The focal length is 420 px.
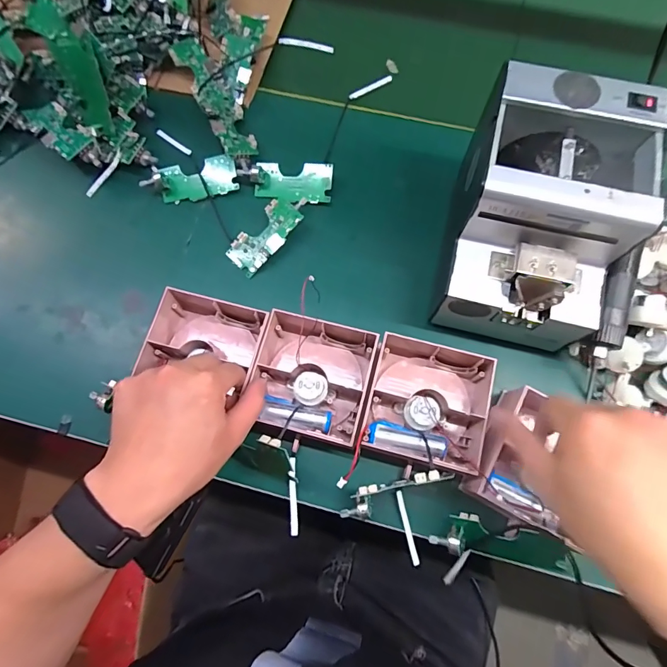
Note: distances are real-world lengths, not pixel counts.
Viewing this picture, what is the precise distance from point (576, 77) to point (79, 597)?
0.510 m

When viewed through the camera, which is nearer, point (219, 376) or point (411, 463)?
point (219, 376)

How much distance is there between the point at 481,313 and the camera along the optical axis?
14.06 inches

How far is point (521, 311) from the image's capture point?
347 mm

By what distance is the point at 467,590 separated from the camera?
475 millimetres

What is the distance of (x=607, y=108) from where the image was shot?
31.0 cm

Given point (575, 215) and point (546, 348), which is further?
point (546, 348)

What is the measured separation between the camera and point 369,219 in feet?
1.518

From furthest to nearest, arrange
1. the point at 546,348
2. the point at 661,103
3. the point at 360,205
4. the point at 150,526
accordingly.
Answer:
1. the point at 360,205
2. the point at 546,348
3. the point at 661,103
4. the point at 150,526

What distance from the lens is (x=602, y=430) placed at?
22.8 centimetres

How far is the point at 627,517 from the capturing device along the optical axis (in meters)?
0.218

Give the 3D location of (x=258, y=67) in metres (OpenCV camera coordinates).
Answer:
(-0.091, -0.323, 0.506)

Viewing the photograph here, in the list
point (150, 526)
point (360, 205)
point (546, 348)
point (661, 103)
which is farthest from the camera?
point (360, 205)

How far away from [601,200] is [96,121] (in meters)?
0.501

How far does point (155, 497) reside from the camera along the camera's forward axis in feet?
0.893

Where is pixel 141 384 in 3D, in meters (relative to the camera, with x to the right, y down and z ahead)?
(-0.136, 0.036, 0.296)

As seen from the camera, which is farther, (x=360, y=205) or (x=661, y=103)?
(x=360, y=205)

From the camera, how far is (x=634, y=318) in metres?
0.367

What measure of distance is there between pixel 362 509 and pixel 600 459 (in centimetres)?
19.1

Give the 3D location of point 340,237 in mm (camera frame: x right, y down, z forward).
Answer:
(7, -106, 464)

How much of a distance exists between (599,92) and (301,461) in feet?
1.259

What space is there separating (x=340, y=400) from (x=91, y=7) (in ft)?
1.677

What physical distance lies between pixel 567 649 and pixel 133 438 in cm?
114.3
